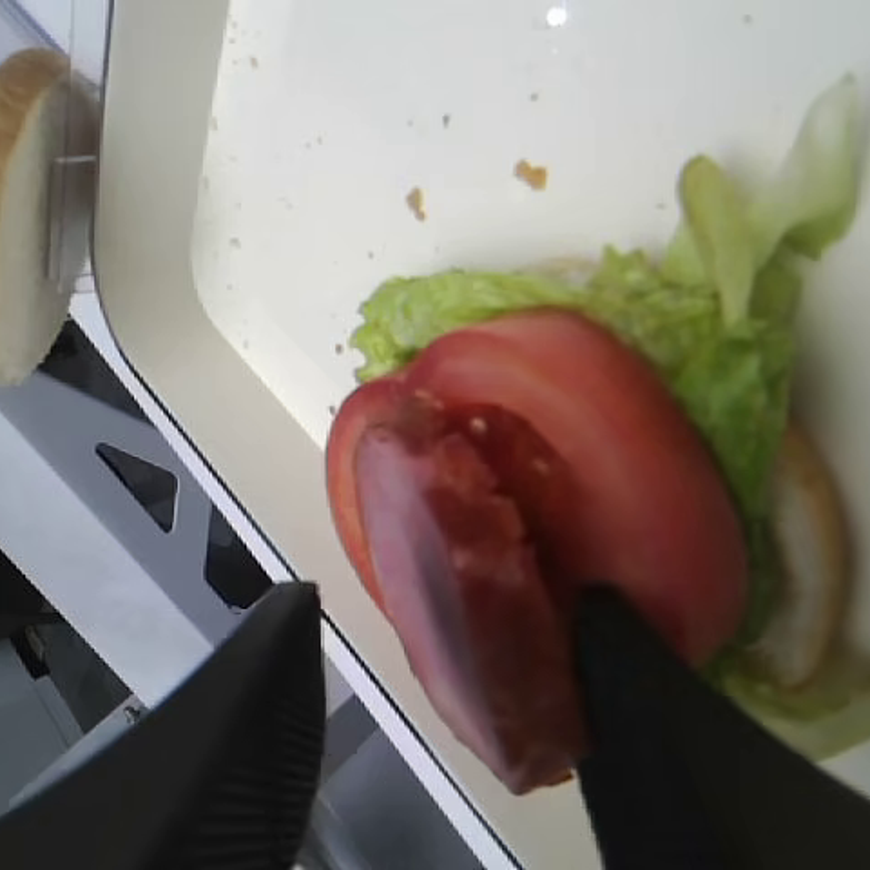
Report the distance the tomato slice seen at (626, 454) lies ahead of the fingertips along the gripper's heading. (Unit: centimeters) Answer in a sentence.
Projected onto the approach axis, the distance from the fingertips to the tomato slice seen at (626, 454) comes to 0.7 centimeters.
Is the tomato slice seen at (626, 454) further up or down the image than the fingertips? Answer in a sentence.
In the image, the tomato slice seen at (626, 454) appears further up.
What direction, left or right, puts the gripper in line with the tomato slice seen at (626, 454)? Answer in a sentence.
In this image, the tomato slice seen at (626, 454) sits on the gripper's right.
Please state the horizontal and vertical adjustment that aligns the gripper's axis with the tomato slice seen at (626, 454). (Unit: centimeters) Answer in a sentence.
In the gripper's own frame, pointing the fingers straight at the tomato slice seen at (626, 454) calls for a shift of 2.4 centimeters right and 2.6 centimeters up.
